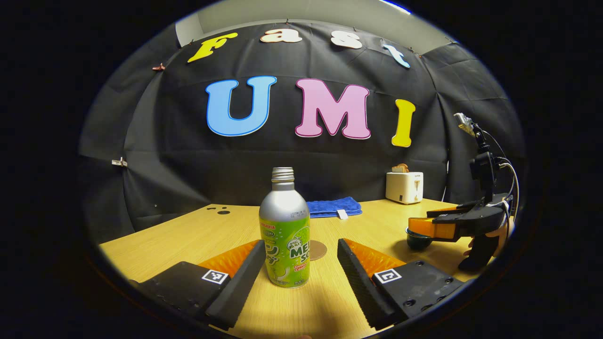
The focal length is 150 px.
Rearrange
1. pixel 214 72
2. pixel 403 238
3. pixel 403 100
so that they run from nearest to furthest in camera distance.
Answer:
1. pixel 403 238
2. pixel 214 72
3. pixel 403 100

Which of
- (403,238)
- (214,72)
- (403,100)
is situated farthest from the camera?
(403,100)

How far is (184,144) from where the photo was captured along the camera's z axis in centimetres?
52.1

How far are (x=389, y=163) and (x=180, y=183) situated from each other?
105.3 centimetres

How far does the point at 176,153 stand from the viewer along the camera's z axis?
51.7 centimetres

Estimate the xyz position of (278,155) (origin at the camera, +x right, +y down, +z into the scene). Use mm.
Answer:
(-108, -80, 611)

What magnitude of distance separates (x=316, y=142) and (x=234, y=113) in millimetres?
370

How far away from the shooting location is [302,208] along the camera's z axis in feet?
0.545

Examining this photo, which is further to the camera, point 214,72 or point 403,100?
point 403,100

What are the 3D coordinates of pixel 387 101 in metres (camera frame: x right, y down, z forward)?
(0.424, -0.413, 0.621)

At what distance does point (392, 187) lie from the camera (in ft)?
2.259

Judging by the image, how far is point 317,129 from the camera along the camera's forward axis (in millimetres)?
593

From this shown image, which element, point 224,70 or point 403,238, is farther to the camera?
point 224,70

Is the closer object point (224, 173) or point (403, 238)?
point (403, 238)

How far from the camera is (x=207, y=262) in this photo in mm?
78

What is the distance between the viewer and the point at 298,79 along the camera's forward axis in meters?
0.552

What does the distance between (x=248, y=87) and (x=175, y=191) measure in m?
0.649

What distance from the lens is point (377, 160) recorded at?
690 millimetres

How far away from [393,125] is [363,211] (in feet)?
1.662

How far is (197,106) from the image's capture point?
1.650ft

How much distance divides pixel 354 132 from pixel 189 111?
77.0 centimetres

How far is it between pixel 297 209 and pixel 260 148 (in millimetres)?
486

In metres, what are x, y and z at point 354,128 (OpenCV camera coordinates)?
(0.213, -0.215, 0.611)
